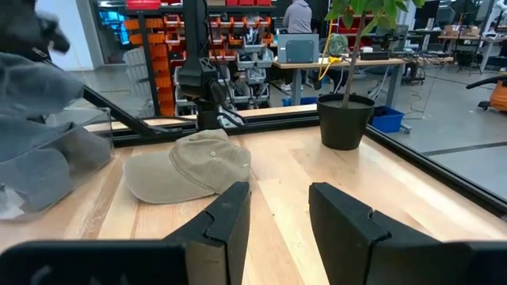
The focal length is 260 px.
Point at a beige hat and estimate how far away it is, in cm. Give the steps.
Pixel: (184, 174)
Endpoints: (131, 190), (246, 150)
Size in the image = sqrt((246 - 131)^2 + (190 - 150)^2) = 122 px
Physical size: about 19.5 cm
Distance = focal length * physical size / size in the image = 260 * 19.5 / 122 = 41.6 cm
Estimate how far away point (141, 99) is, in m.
2.355
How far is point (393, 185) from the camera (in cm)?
42.3
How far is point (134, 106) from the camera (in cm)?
305.0
